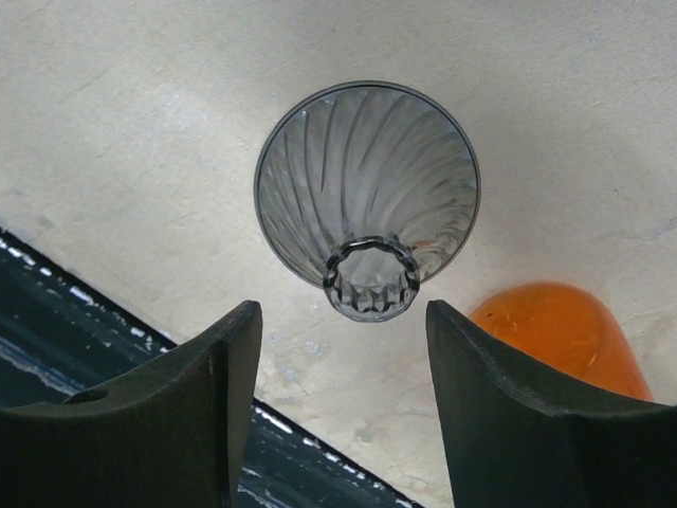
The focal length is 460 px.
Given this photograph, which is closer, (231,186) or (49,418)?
(49,418)

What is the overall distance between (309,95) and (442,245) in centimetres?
9.7

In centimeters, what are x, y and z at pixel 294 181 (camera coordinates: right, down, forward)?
(-2.1, -3.5, 22.1)

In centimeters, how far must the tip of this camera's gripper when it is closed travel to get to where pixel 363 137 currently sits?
9.4

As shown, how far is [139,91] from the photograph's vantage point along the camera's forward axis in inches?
8.23

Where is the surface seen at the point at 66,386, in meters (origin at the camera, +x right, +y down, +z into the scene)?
(-0.164, 0.080, 0.277)

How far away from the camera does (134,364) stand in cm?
27.3

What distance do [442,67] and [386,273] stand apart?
104 mm

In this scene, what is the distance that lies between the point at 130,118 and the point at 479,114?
160 mm

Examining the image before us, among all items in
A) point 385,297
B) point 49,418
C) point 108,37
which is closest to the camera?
point 49,418

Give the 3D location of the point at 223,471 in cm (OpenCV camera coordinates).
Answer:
(-2.6, 4.9, 10.2)

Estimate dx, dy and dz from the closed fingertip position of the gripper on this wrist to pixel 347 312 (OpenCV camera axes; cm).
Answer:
(0.2, 0.2, 0.5)

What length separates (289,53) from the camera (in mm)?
199

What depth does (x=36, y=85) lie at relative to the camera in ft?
0.688

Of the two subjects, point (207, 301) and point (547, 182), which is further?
point (207, 301)

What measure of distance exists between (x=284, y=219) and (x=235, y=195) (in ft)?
0.087

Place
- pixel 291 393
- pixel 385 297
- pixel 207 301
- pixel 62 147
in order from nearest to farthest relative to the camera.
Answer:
pixel 385 297
pixel 62 147
pixel 207 301
pixel 291 393

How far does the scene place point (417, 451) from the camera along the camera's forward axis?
29.9 cm

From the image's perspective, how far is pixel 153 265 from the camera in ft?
0.812

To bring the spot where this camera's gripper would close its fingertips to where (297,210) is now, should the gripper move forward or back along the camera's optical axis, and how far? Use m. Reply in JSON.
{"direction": "forward", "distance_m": 0.077}

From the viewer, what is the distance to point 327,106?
0.676 feet

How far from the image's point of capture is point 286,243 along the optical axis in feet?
0.771

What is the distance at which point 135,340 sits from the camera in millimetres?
266

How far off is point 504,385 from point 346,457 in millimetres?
255

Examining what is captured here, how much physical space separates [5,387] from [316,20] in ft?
0.907

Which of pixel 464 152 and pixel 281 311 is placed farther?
pixel 281 311

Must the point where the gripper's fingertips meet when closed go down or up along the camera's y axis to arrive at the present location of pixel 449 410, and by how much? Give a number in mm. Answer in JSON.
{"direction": "down", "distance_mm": 22}
